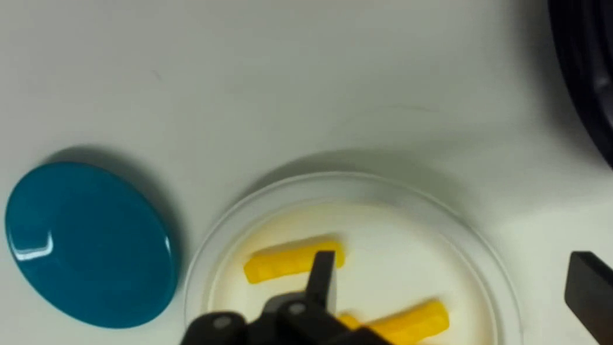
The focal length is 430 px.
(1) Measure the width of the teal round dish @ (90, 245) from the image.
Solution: approx. 0.098 m
